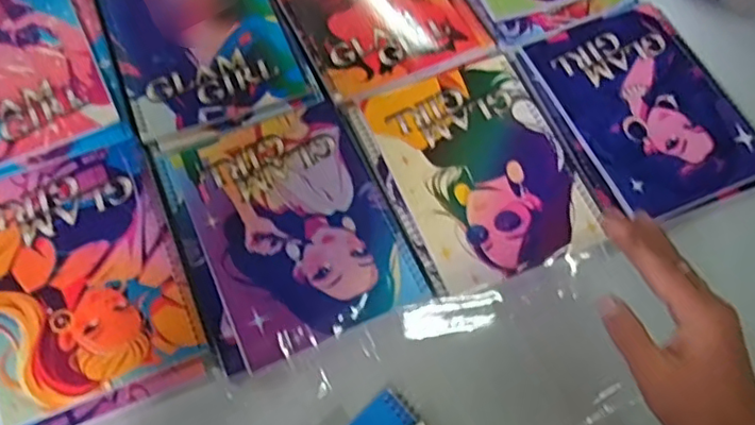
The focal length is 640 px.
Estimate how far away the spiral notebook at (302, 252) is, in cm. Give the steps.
Edge pixels: (254, 125), (339, 332)
Actual size ≈ 18.0 cm
Apparent size = sqrt((339 - 254)^2 + (332 - 125)^2) = 224 px
Distance = focal length * actual size / apparent size = 640 * 18.0 / 224 = 51.4 cm
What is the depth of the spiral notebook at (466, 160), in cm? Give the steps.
Edge pixels: (435, 75), (525, 270)
Actual size ≈ 18.2 cm
Apparent size = sqrt((525 - 435)^2 + (270 - 75)^2) = 215 px
Distance = focal length * actual size / apparent size = 640 * 18.2 / 215 = 54.2 cm
